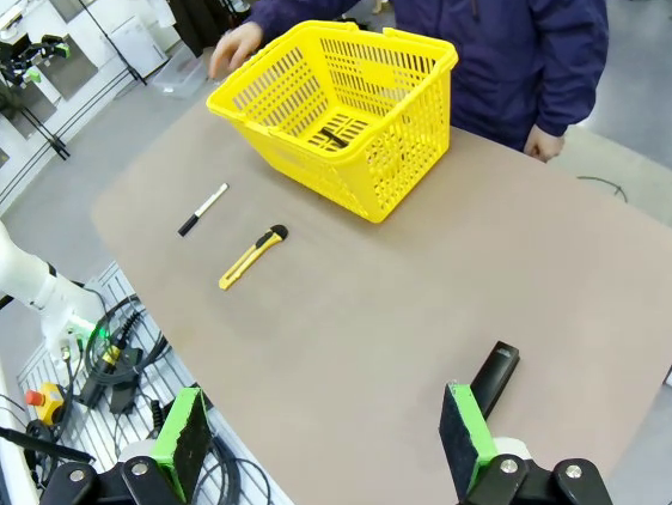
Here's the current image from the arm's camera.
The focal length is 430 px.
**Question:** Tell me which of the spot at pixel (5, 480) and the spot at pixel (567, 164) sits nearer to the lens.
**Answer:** The spot at pixel (5, 480).

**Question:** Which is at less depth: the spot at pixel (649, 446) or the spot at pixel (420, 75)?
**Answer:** The spot at pixel (420, 75).

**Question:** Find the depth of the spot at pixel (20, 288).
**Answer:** 30.0 in.

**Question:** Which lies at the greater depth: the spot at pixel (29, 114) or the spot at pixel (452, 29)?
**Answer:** The spot at pixel (29, 114).

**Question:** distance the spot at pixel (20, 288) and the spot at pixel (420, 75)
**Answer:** 35.1 in.

